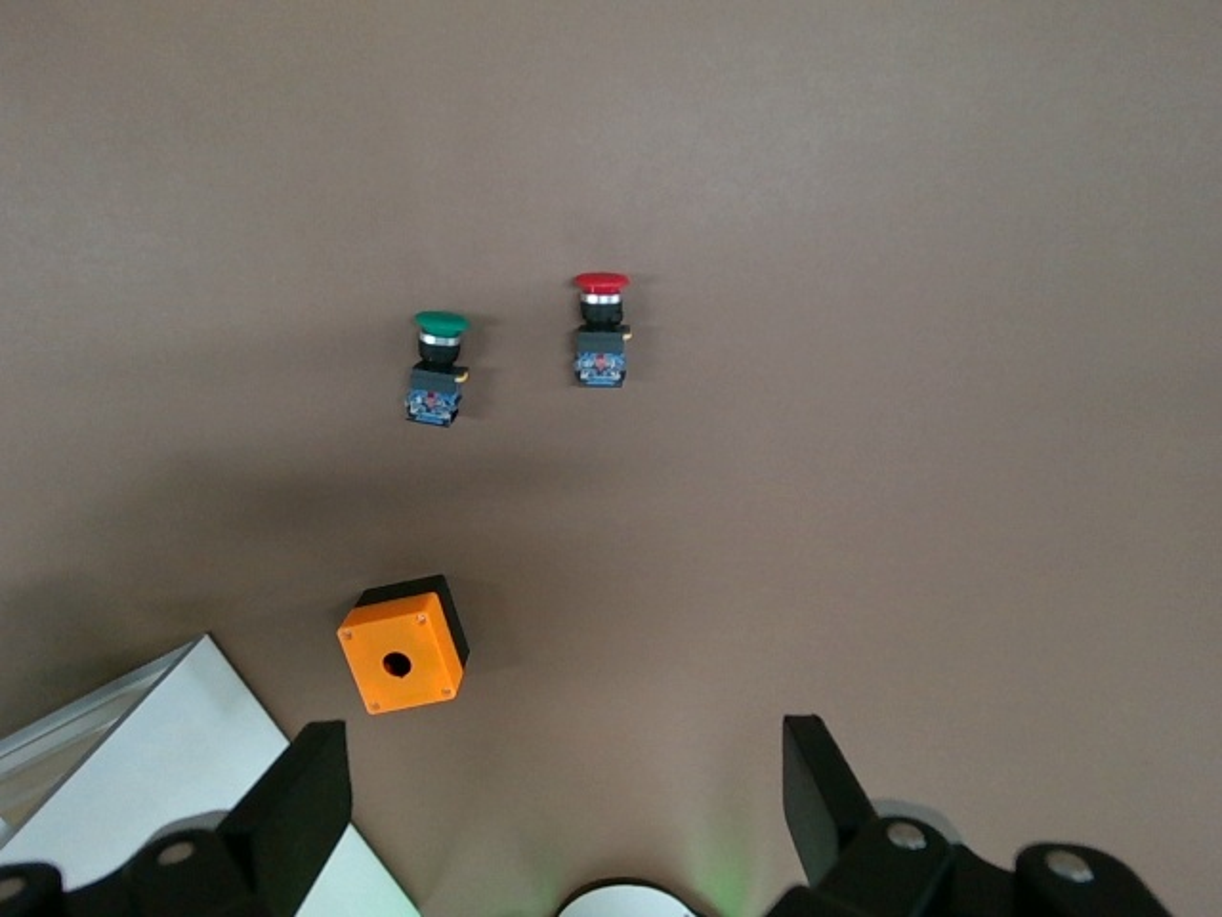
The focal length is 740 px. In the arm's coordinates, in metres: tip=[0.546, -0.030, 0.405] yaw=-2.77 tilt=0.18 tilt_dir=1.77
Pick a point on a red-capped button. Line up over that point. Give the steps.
Red-capped button: pixel (600, 285)
Where the gripper would land: (610, 388)
Offset right in the picture ~ -0.007 m
Offset up in the picture ~ 0.073 m
Picture right, in the arm's axes = (cos(yaw), sin(yaw)) = (cos(-2.77), sin(-2.77)) = (-0.932, -0.363)
Picture up, in the arm's axes = (-sin(yaw), cos(yaw)) = (0.363, -0.932)
Move = offset right * picture right + offset up * picture up = -0.007 * (-0.932, -0.363) + 0.073 * (0.363, -0.932) = (0.033, -0.065) m
Goal = tip + move = (0.546, -0.030) + (0.033, -0.065) = (0.579, -0.095) m
Distance to move = sqrt(0.033**2 + (-0.065)**2) = 0.073 m
Lined up before moving (within 0.02 m)? 0.073 >= 0.02, so no
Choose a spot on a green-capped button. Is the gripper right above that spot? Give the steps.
Green-capped button: pixel (434, 323)
Where the gripper would land: (610, 388)
Offset right in the picture ~ -0.123 m
Offset up in the picture ~ 0.048 m
Picture right, in the arm's axes = (cos(yaw), sin(yaw)) = (cos(-2.77), sin(-2.77)) = (-0.932, -0.363)
Picture up, in the arm's axes = (-sin(yaw), cos(yaw)) = (0.363, -0.932)
Move = offset right * picture right + offset up * picture up = -0.123 * (-0.932, -0.363) + 0.048 * (0.363, -0.932) = (0.132, 0.000) m
Goal = tip + move = (0.546, -0.030) + (0.132, 0.000) = (0.678, -0.030) m
Distance to move = sqrt(0.132**2 + 0.000**2) = 0.132 m
Lined up (within 0.02 m)? 0.132 >= 0.02, so no
